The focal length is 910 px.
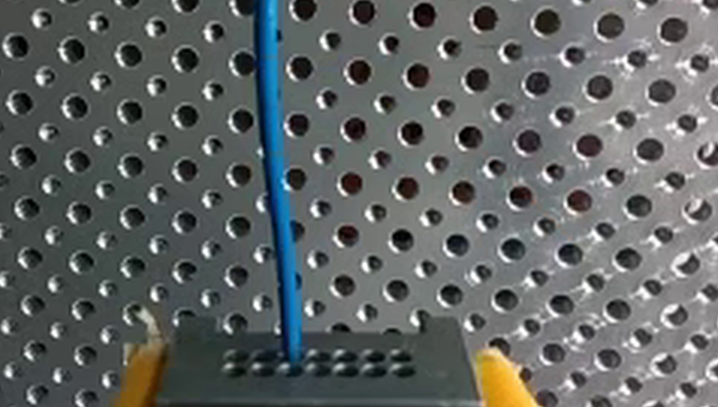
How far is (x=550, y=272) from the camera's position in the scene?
333 mm

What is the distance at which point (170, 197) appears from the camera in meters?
0.330

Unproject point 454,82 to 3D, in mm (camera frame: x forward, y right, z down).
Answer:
(313, 32, -41)

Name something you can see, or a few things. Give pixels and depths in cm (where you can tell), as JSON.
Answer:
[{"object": "dark grey connector", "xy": [321, 405], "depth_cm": 11.2}, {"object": "blue cable", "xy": [276, 107]}]

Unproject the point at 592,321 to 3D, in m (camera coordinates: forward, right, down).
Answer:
(0.339, 0.086, 0.044)

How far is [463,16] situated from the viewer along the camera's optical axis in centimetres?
30.6

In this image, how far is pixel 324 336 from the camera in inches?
4.94

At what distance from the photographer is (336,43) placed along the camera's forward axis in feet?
1.032

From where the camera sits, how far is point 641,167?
320mm

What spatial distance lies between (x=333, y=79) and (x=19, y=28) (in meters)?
0.110

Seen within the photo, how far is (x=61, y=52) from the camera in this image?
31.6cm

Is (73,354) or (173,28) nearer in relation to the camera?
(173,28)

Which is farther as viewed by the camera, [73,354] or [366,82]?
[73,354]

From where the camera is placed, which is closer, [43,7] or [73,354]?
[43,7]

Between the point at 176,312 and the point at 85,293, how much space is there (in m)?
0.036

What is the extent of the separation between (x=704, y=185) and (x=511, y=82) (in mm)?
76

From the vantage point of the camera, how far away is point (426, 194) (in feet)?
1.070

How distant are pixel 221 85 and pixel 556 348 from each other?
159 millimetres
